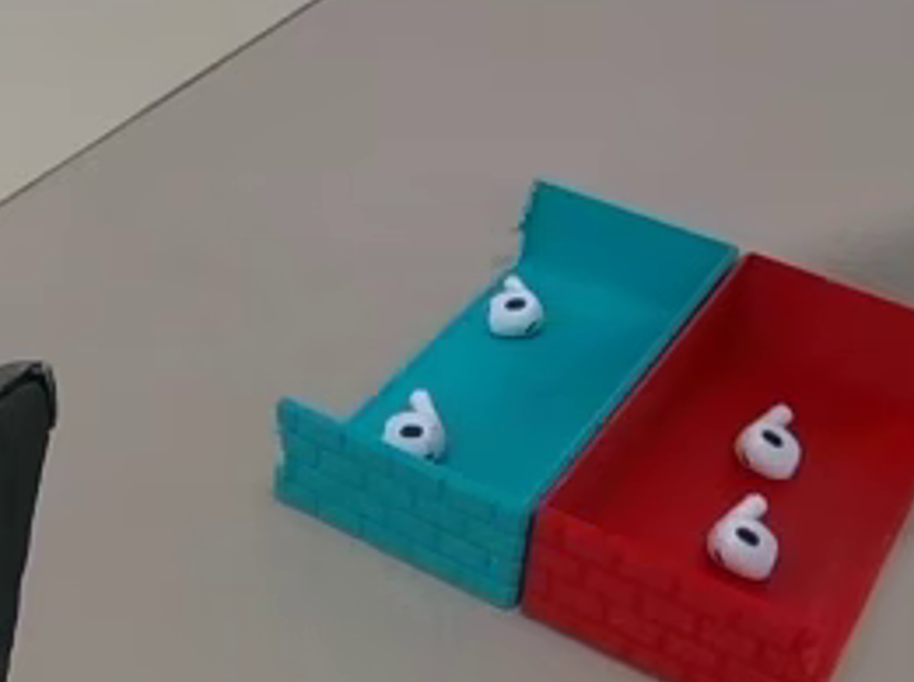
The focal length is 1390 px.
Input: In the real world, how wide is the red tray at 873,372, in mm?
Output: Around 77 millimetres.
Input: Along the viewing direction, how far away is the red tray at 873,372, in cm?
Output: Around 39.3 centimetres.
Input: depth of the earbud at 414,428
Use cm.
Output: Around 36.3 centimetres.
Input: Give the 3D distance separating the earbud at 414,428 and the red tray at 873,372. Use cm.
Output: Around 13.5 centimetres.
